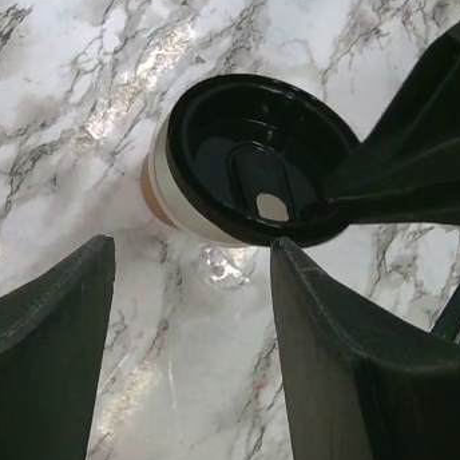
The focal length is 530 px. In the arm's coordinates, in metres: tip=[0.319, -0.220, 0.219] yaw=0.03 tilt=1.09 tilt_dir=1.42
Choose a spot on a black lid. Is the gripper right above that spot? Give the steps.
Black lid: at (253, 146)
Where the gripper would land: (104, 266)
Gap right in the picture: about 0.051 m
Gap up in the picture: about 0.053 m
Picture right, in the arm's axes = (cos(yaw), sin(yaw)) = (cos(0.03), sin(0.03)) = (1.000, 0.030)
Picture up, in the arm's axes = (-sin(yaw), cos(yaw)) = (-0.030, 1.000)
Move = gap right * picture right + gap up * picture up = 0.051 * (1.000, 0.030) + 0.053 * (-0.030, 1.000) = (0.049, 0.055) m
Target = tip + move = (0.319, -0.220) + (0.049, 0.055) = (0.368, -0.165) m
Length of the move = sqrt(0.049^2 + 0.055^2) = 0.074 m
Lined up (within 0.02 m)? 0.074 >= 0.02, so no
